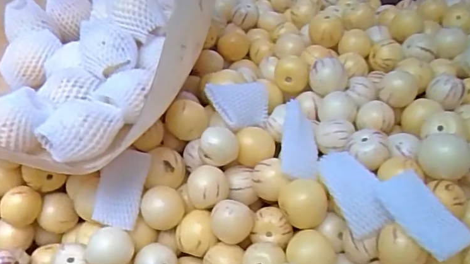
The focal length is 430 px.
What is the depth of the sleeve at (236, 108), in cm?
61.2
